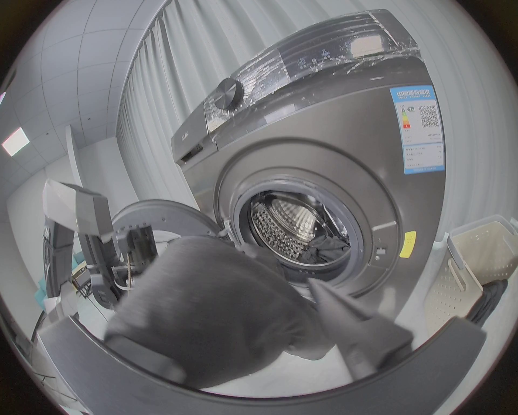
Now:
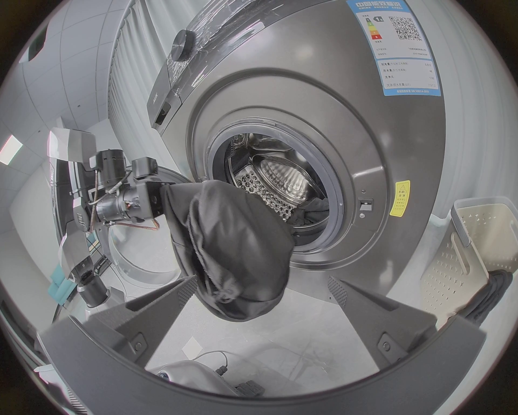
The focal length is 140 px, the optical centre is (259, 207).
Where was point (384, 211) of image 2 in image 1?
[395, 254]
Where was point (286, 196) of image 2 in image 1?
[299, 235]
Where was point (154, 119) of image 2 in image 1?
[181, 156]
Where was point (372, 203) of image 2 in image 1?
[385, 248]
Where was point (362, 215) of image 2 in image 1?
[377, 257]
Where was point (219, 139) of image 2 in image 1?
[252, 190]
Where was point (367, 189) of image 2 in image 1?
[382, 238]
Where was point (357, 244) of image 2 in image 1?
[372, 281]
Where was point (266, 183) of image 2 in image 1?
[277, 221]
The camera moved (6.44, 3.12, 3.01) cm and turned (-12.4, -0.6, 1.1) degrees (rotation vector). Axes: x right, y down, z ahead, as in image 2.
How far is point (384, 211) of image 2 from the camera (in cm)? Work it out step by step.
In image 1: (395, 254)
Lens distortion: too large to triangulate
Depth: about 15.6 cm
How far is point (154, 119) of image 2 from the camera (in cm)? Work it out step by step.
In image 1: (181, 156)
Lens distortion: too large to triangulate
Depth: about 29.5 cm
